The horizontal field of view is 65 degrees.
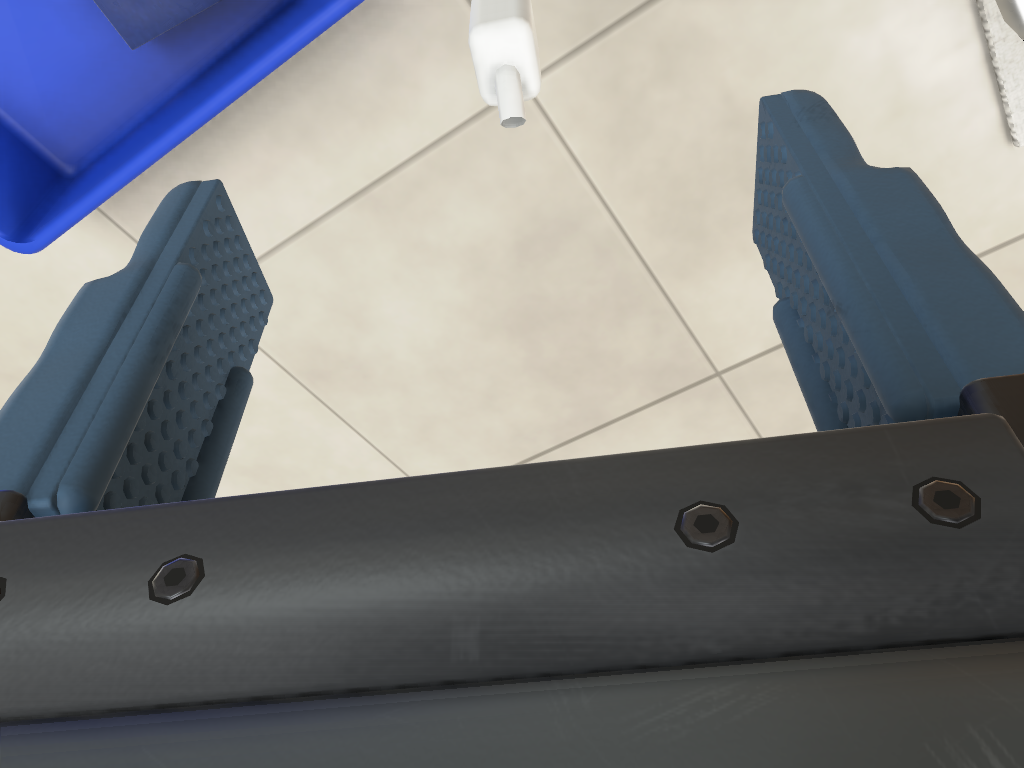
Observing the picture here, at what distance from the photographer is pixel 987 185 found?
565mm

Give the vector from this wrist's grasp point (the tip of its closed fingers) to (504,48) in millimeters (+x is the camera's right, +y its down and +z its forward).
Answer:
(1, -68, 92)

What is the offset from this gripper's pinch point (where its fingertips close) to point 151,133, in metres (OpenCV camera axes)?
(-0.204, -0.111, 0.312)

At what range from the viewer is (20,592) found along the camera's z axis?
68 millimetres

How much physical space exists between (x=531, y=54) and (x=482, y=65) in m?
0.01

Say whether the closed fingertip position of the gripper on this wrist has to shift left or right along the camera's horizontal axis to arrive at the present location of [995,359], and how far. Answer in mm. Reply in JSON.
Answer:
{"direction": "right", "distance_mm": 53}

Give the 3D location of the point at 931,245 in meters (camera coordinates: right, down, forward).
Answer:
(0.051, -0.017, 0.098)

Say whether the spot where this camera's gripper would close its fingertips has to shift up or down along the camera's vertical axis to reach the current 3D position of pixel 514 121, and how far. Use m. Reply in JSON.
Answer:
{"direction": "up", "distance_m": 0.048}

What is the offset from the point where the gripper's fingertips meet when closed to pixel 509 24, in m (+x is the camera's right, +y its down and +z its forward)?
(0.003, -0.074, 0.089)

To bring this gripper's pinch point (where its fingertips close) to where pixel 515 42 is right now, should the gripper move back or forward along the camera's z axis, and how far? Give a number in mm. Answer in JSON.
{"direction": "forward", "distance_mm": 91}

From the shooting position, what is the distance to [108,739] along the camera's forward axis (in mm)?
56

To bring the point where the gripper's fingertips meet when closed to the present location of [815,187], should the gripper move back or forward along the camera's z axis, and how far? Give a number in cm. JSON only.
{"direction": "back", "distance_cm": 3.7}

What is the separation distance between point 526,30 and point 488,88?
0.068 feet

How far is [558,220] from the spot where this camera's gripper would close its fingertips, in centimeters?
44.0

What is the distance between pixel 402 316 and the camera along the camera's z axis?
0.64m

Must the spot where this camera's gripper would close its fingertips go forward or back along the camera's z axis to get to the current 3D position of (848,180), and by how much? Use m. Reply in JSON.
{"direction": "back", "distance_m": 0.039}

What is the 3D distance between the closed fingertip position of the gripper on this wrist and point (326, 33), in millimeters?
400

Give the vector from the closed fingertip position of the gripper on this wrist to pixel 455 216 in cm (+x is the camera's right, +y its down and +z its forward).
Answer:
(-3.7, -8.7, 42.7)

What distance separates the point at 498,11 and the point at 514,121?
3.3cm

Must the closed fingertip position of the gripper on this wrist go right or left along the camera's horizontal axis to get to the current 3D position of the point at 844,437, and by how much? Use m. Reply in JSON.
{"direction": "right", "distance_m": 0.031}
